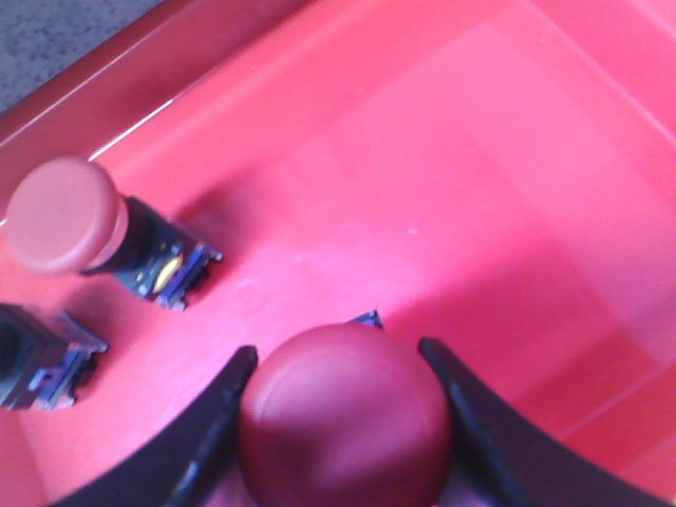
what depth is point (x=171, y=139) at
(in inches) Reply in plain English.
It's roughly 9.6 in from the lens.

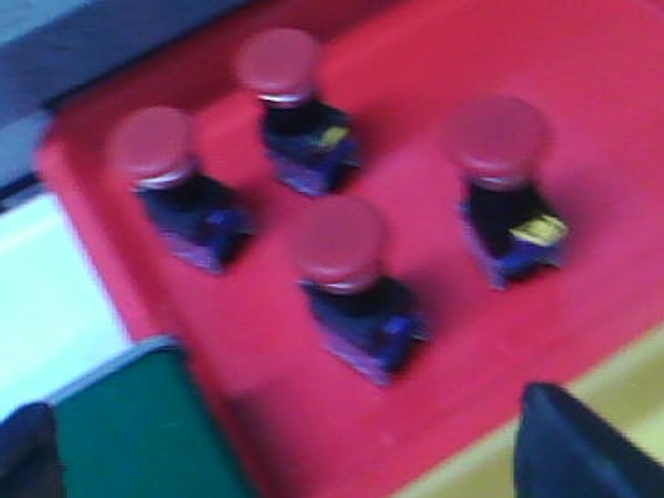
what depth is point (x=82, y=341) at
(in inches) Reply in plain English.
It's roughly 15.9 in from the lens.

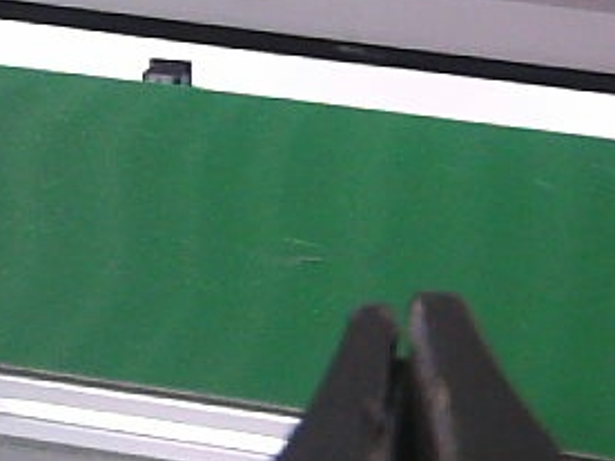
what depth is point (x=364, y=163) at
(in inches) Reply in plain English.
It's roughly 14.0 in from the lens.

